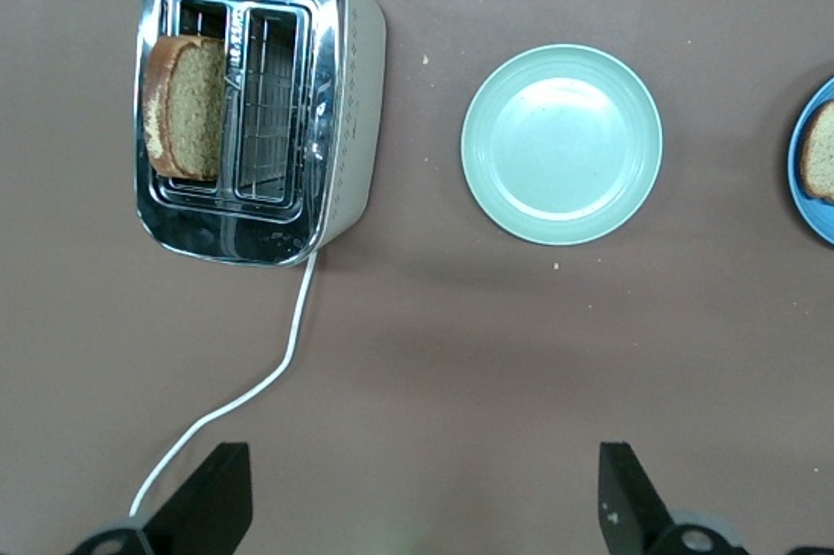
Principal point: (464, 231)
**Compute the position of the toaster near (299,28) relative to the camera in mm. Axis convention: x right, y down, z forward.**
(-119, -146, 422)

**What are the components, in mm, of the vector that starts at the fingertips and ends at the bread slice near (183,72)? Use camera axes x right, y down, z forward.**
(-185, -173, 243)

